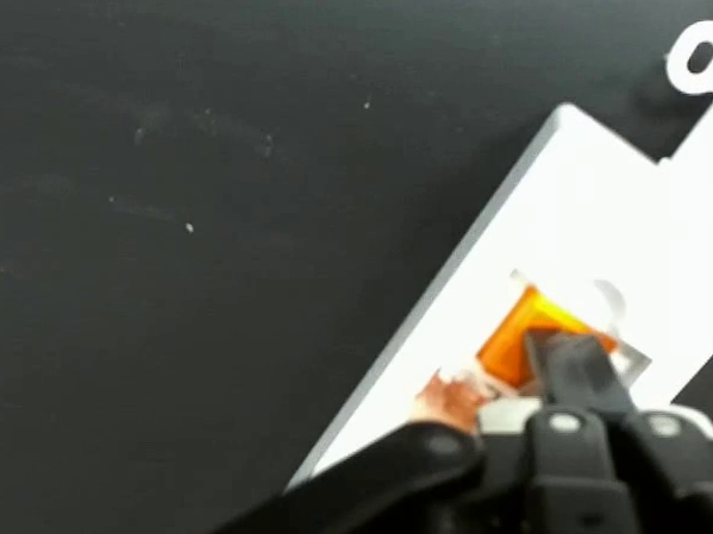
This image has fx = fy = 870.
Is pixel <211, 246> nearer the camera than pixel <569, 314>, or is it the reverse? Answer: Pixel <569, 314>.
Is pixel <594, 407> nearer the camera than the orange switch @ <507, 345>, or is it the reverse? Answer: Pixel <594, 407>.
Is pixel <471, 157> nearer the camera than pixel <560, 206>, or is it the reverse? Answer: Pixel <560, 206>.
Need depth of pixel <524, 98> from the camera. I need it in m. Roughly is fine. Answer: About 0.20 m.
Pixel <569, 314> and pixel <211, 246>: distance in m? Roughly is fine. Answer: About 0.10 m.
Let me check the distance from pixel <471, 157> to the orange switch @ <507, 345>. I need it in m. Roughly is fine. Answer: About 0.05 m.
